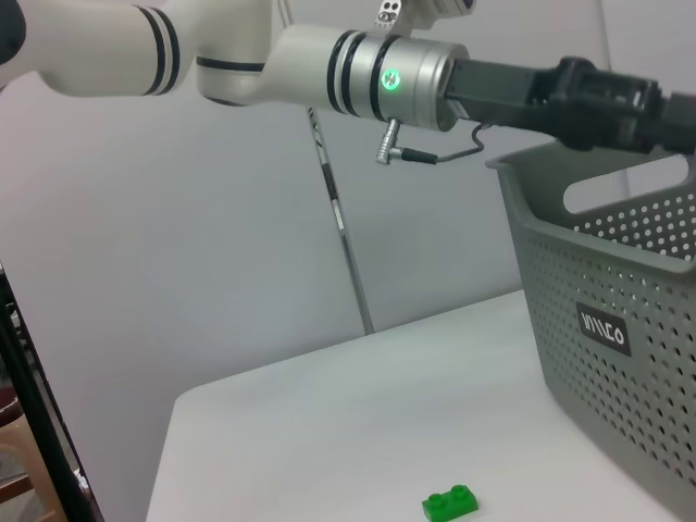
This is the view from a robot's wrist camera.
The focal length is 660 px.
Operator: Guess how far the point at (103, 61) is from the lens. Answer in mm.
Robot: Approx. 419 mm
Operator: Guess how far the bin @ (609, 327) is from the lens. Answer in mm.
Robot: Approx. 375 mm
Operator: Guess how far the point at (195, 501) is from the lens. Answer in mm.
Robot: Approx. 524 mm
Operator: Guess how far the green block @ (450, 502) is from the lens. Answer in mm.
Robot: Approx. 420 mm
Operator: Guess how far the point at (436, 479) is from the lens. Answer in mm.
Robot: Approx. 469 mm
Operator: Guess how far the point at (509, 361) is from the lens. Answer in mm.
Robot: Approx. 625 mm
